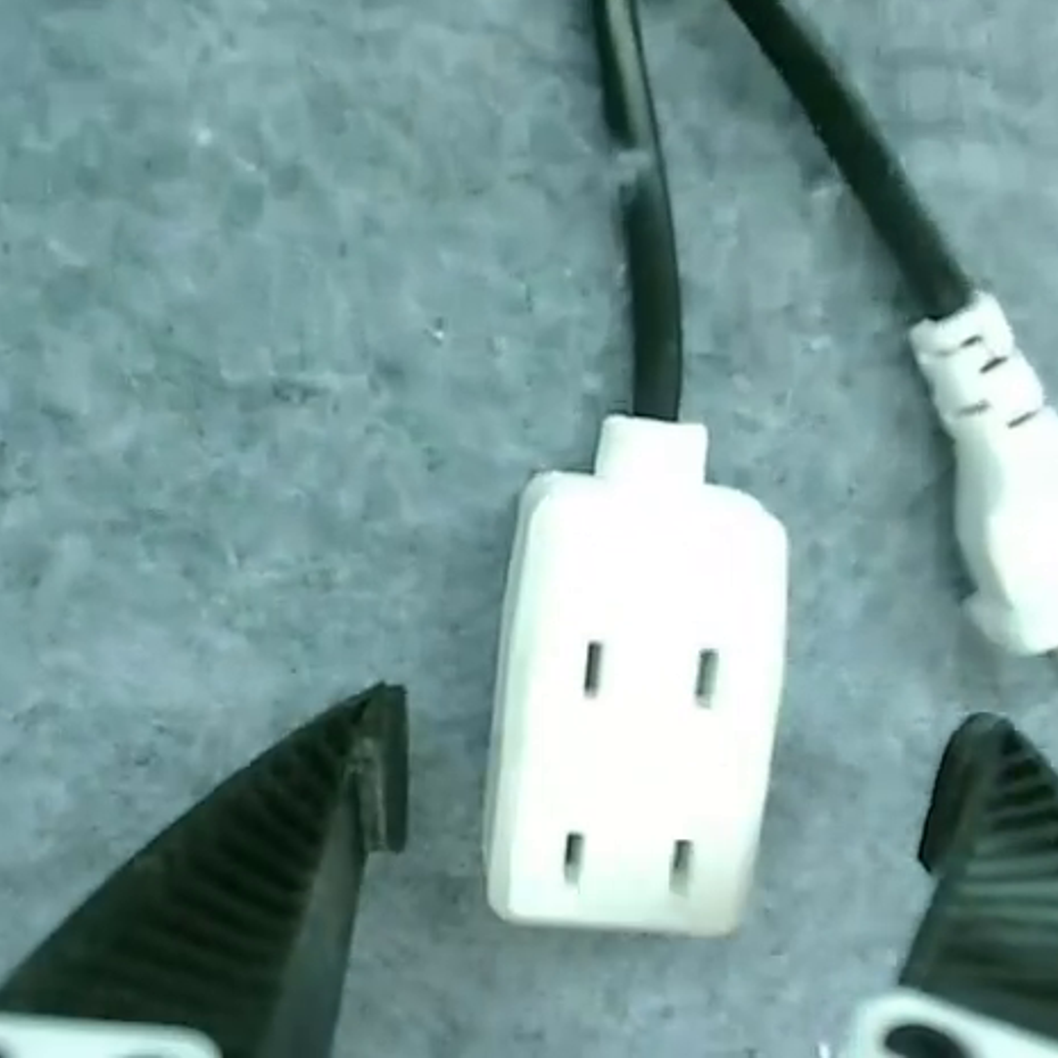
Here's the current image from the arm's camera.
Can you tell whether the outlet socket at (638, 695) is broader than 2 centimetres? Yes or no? yes
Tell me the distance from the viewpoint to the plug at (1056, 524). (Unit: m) The plug at (1056, 524) sits about 0.122 metres away.
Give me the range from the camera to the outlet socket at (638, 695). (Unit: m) 0.115 metres, roughly.
